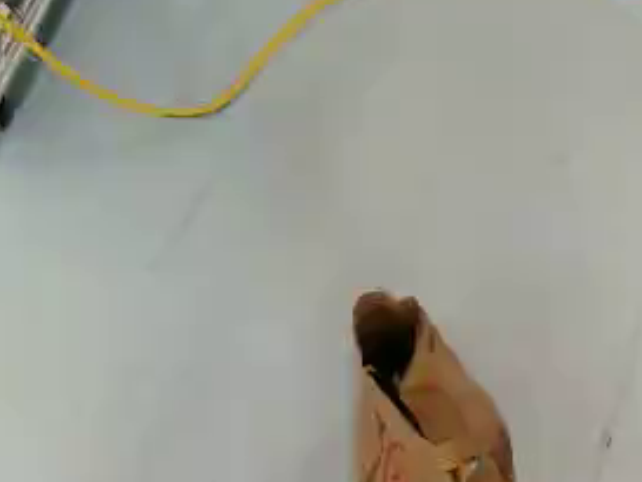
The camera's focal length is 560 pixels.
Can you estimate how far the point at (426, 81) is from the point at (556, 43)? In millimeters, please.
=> They're about 204 mm apart.
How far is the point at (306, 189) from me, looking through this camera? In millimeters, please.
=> Looks like 870 mm.
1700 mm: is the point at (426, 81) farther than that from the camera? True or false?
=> false
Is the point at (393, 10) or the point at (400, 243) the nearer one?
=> The point at (400, 243) is closer.
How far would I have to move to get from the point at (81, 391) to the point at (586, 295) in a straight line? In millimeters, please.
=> About 700 mm, straight-line.
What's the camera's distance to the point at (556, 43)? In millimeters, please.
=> Roughly 879 mm.
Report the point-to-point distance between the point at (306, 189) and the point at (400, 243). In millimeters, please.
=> Roughly 158 mm.
